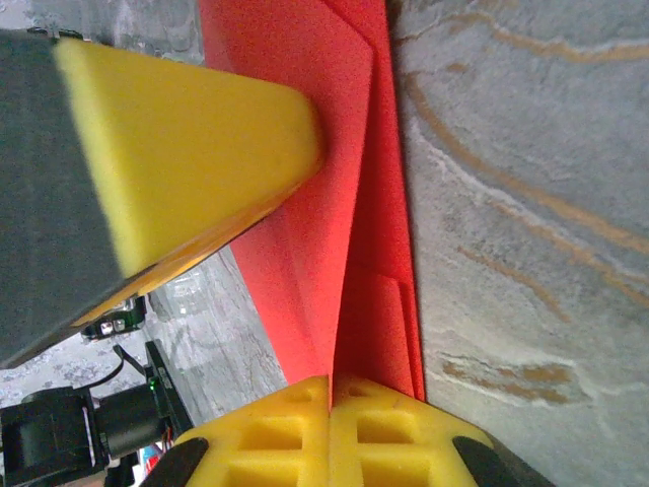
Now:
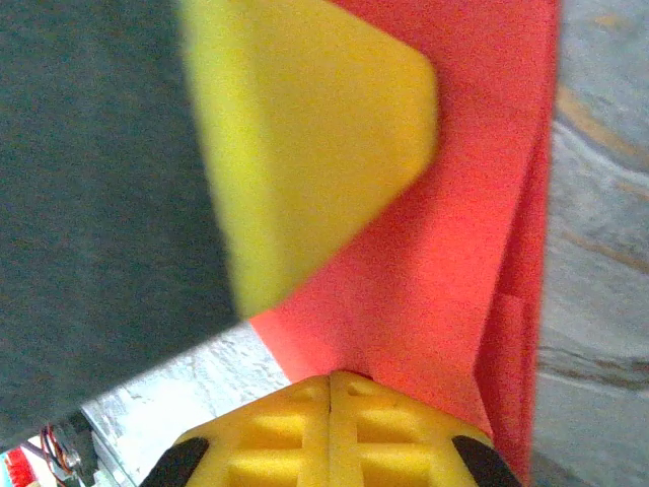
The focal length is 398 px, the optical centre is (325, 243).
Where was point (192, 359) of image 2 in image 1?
[249, 372]
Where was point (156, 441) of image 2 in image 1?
hidden
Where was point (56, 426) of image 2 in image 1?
[172, 433]
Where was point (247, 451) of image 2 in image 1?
on the gripper
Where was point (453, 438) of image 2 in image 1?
on the gripper
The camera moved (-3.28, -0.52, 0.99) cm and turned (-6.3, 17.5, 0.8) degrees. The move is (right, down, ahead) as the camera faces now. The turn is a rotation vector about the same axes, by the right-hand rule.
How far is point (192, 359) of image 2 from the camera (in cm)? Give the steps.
Match in image 1: (249, 372)
Lens distortion: small
Corrected for the turn = (249, 372) rotated by (6.3, -17.5, -0.8) degrees = (117, 338)
Parallax in x = 117 − 192 = -75 px
Pixels from centre = 117 − 325 = -208 px
Depth = (focal length × move right − pixels from centre × move ahead) / parallax = (398 × (-3.28) − (-208) × 0.99) / (-75) = (-1305.44 − (-205.92)) / (-75) = -1099.52 / (-75) = 14.7 cm
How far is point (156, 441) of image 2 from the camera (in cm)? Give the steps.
Match in image 1: hidden, so can't triangulate
Estimated depth ≈ 20.2 cm
